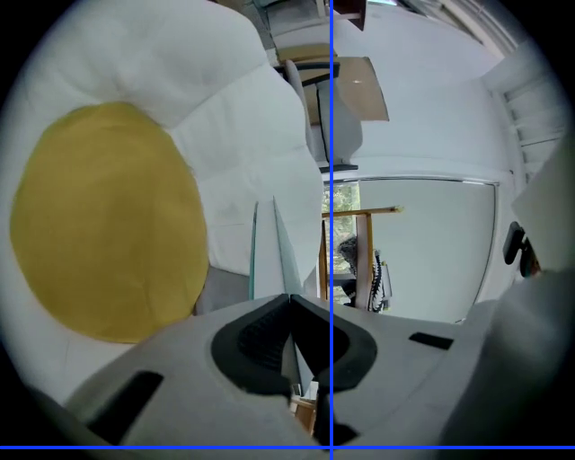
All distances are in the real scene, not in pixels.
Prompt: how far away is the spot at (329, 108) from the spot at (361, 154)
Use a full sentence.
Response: The distance from the spot at (361, 154) to the spot at (329, 108) is 36.1 cm.

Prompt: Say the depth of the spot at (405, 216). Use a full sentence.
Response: The spot at (405, 216) appears at a camera distance of 93.1 cm.

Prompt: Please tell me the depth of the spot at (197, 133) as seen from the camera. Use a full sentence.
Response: The depth of the spot at (197, 133) is 23.3 cm.

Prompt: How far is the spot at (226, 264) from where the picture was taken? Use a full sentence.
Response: From the lens, the spot at (226, 264) is about 36.2 cm away.

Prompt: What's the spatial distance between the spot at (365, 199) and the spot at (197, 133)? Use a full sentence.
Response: The distance of the spot at (365, 199) from the spot at (197, 133) is about 114.1 cm.

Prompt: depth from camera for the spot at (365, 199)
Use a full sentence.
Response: Relative to the camera, the spot at (365, 199) sits at a depth of 101.0 cm.

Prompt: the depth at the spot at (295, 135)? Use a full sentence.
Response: Looking through the camera, the spot at (295, 135) is about 34.7 cm away.

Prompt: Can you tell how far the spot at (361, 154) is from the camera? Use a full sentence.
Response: The scene depth at the spot at (361, 154) is 78.0 cm.

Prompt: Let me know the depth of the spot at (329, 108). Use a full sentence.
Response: The spot at (329, 108) is at a depth of 63.4 cm.

